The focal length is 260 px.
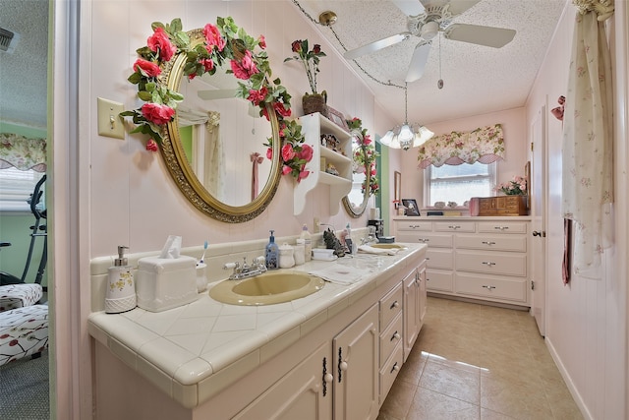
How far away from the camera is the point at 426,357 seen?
6.64 feet

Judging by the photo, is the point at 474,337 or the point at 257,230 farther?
the point at 474,337

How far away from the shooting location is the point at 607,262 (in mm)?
1175

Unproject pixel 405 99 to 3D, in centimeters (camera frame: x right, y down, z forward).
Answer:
(112, -135, 317)

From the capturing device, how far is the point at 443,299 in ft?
11.0

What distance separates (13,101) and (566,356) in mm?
4810

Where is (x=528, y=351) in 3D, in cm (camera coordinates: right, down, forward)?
(175, 116, 210)

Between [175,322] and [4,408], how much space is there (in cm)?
147

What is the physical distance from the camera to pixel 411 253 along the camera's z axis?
6.08ft

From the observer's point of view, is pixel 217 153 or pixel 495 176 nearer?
pixel 217 153

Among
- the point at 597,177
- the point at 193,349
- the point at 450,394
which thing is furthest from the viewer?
the point at 450,394

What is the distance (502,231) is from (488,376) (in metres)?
1.76

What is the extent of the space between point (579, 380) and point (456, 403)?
2.35ft

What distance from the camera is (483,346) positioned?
2.18 metres

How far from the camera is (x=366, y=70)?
8.25 feet

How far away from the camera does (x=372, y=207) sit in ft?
9.34

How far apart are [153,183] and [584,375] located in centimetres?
238

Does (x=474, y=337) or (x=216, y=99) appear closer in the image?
(x=216, y=99)

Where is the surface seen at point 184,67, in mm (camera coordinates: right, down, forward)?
(-523, -573, 1034)

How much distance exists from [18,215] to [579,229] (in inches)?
185

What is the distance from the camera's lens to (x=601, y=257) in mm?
1216

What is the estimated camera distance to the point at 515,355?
204 cm

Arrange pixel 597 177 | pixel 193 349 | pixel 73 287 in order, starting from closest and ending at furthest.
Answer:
pixel 193 349 < pixel 73 287 < pixel 597 177
